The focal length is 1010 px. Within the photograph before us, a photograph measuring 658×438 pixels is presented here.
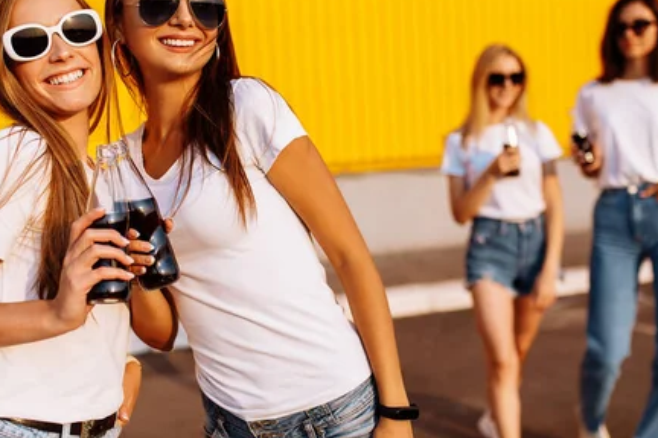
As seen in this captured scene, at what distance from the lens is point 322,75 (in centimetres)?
1137

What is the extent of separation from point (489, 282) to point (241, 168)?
283 centimetres

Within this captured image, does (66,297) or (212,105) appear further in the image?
(212,105)

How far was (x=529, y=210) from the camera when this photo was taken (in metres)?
4.98

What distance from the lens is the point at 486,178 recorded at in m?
4.80

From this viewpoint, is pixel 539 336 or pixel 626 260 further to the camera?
pixel 539 336

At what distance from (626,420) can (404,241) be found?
5.89m

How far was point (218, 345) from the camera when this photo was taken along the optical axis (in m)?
2.38

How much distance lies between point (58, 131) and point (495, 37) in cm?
1074

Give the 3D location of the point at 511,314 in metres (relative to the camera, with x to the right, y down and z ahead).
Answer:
(0.87, 0.45, 4.84)

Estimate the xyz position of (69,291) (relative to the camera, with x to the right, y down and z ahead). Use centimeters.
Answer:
(-50, 14, 194)

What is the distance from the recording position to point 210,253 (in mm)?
2296

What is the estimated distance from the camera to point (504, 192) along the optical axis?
4.99 meters

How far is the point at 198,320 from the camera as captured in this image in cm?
238

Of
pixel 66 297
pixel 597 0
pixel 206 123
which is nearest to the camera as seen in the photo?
pixel 66 297

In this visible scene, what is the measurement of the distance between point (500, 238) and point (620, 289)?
63 cm

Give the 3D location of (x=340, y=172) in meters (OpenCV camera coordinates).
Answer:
(0.13, -0.53, 11.43)

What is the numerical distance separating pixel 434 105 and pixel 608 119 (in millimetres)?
7134

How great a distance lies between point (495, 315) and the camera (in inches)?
189

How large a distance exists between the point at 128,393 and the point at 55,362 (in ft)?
1.35

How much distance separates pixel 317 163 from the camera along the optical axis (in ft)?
7.40

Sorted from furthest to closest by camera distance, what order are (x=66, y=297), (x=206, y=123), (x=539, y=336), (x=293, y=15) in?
(x=293, y=15) > (x=539, y=336) > (x=206, y=123) > (x=66, y=297)

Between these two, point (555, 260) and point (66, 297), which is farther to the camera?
point (555, 260)
